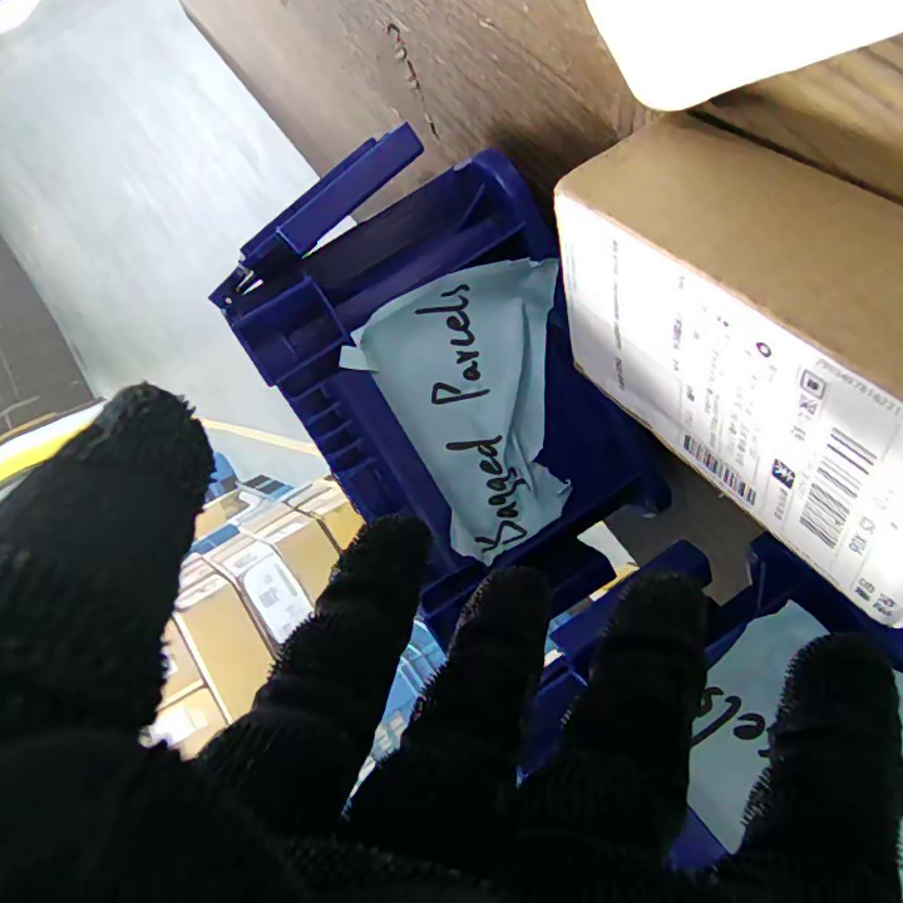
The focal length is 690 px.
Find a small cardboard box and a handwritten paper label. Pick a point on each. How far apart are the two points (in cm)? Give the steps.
Small cardboard box: at (879, 374), depth ≈ 13.3 cm
Handwritten paper label: at (450, 346), depth ≈ 30.4 cm
Offset in the image plane ≈ 8.2 cm
Depth offset = 30.4 - 13.3 = 17.1 cm
Straight-line distance = sqrt(offset in the image plane^2 + depth offset^2) = sqrt(8.2^2 + 17.1^2) = 19.0 cm
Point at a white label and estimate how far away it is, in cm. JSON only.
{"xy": [808, 443], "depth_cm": 16.0}
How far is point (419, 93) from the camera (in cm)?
35.4
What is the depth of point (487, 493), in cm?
32.1
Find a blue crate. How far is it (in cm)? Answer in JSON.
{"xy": [306, 290], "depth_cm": 28.2}
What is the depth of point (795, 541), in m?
0.187
